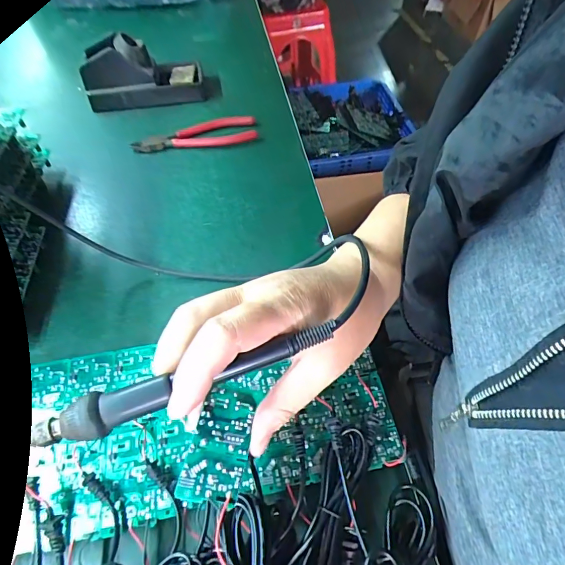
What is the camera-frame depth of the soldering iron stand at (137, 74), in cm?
51.2
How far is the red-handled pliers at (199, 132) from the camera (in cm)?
49.2
